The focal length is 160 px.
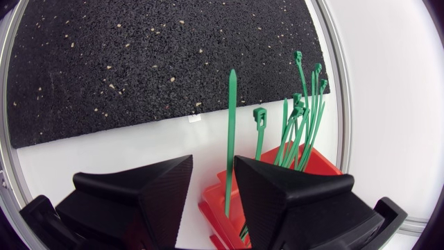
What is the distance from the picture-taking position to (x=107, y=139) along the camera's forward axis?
139 millimetres

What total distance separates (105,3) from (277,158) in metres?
0.259

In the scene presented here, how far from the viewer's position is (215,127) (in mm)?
190

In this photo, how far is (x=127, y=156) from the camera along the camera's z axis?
0.149 m

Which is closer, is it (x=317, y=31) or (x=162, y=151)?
(x=162, y=151)

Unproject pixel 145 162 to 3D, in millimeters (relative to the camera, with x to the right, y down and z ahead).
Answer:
(-77, 49, 157)

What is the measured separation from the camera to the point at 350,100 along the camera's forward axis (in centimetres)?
31.3

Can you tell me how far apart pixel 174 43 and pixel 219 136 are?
12.2 centimetres

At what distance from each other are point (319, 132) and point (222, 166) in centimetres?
24.2

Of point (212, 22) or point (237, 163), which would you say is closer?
point (237, 163)

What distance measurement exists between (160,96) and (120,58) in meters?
0.061

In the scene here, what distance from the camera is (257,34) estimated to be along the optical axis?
20.1 centimetres

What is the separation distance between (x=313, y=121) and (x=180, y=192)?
0.148 m

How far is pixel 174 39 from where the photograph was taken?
6.10 inches

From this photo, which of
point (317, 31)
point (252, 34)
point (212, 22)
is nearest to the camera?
point (212, 22)

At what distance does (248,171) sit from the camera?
0.099m

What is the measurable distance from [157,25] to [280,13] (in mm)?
217

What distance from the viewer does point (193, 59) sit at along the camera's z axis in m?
0.165

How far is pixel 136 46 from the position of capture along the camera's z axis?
13.9cm

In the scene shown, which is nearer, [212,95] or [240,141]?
[212,95]

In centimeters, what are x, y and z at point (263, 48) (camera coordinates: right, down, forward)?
(6.9, -9.9, 20.5)

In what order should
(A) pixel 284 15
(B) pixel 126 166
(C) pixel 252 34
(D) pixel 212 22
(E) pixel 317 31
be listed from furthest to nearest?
(E) pixel 317 31 → (A) pixel 284 15 → (C) pixel 252 34 → (D) pixel 212 22 → (B) pixel 126 166

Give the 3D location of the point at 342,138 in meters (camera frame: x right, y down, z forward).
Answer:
(0.362, 0.061, 0.337)
